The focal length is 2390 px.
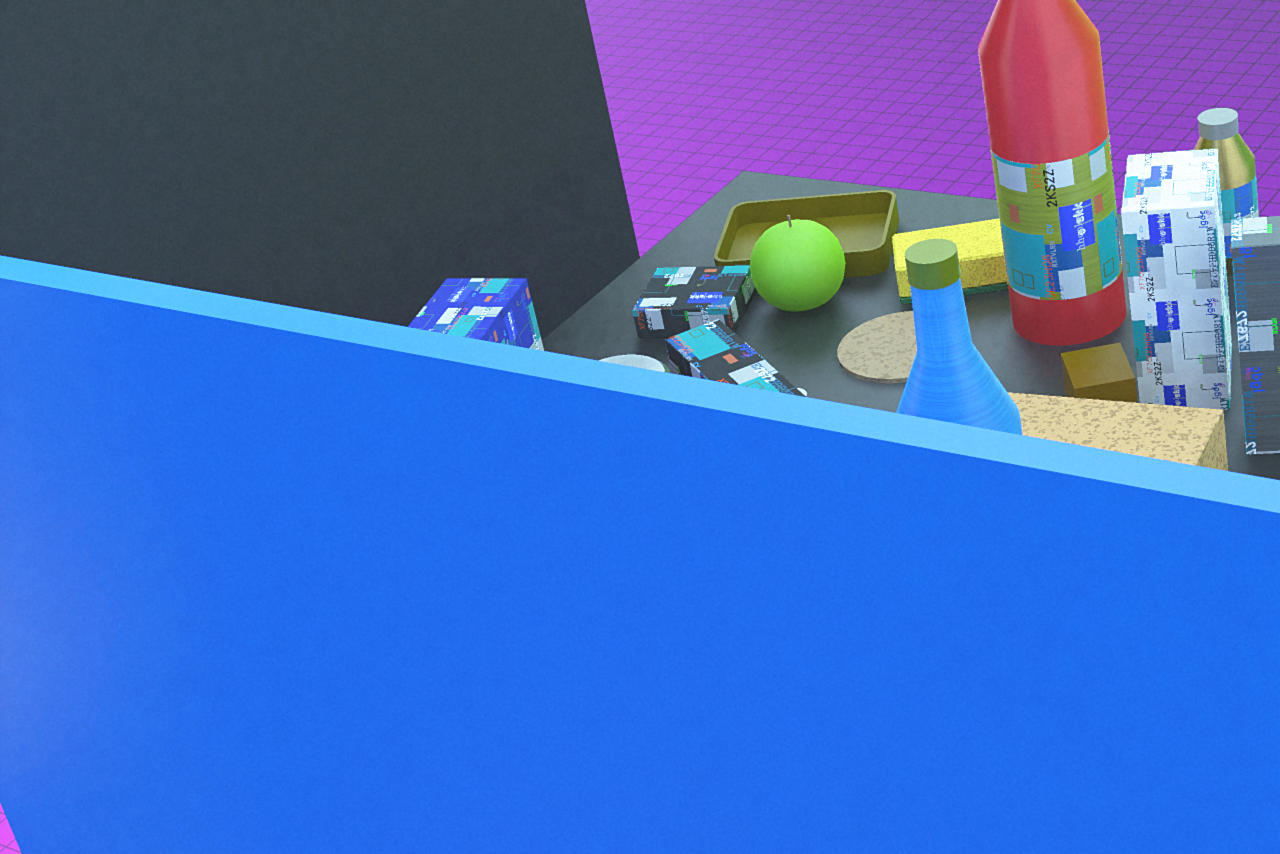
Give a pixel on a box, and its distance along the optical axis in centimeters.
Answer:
[693,299], 195.3 centimeters

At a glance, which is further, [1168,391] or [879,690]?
[1168,391]

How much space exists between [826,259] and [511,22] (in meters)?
0.417

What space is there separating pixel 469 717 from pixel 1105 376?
2.021 ft

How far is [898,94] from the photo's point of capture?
436.7 centimetres

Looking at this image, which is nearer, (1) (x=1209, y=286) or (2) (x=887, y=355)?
(1) (x=1209, y=286)

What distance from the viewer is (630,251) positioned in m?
2.349

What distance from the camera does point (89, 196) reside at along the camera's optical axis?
177.8cm

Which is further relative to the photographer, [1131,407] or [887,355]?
[887,355]

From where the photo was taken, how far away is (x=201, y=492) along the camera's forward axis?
127.1 cm

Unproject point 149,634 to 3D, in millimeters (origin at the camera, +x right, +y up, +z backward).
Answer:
(-283, -120, -1381)

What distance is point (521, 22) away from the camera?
2.157 metres

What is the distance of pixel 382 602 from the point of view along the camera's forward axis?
4.032ft

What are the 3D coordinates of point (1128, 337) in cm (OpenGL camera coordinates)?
(37.3, 6.8, -182.3)

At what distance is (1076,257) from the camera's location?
5.878 ft

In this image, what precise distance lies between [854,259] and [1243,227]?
1.470 ft

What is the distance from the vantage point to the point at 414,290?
6.872ft

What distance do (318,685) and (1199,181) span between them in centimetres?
73.6
